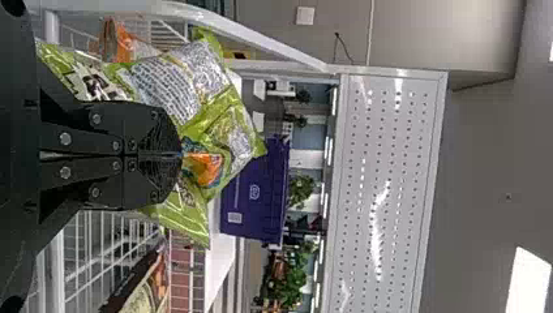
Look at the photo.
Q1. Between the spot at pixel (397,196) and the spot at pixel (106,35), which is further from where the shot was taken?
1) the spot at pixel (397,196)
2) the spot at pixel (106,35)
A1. 1

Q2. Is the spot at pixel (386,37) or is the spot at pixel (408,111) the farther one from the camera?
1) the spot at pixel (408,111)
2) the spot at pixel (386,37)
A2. 2

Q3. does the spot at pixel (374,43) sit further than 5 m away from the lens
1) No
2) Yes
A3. 1

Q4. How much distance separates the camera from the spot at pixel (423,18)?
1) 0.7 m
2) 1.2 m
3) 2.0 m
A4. 3

